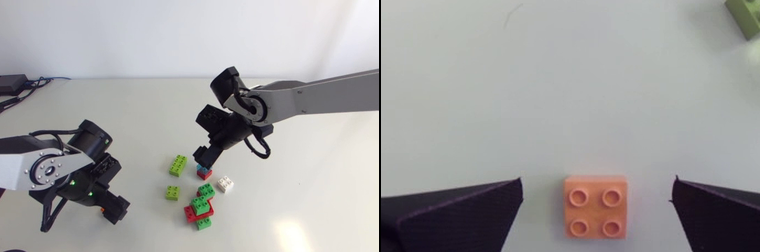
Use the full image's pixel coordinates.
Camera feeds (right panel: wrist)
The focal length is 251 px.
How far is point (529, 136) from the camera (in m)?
0.14
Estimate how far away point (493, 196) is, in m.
0.08
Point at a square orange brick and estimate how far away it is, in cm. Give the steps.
Position in the image: (596, 207)
Opposite edges: (564, 206), (627, 206)
Apparent span = 627 - 564 = 63 px
Physical span: about 3.1 cm
Distance from the camera = focal length * physical span / apparent span = 251 * 3.1 / 63 = 12.4 cm
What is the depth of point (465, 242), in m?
0.06
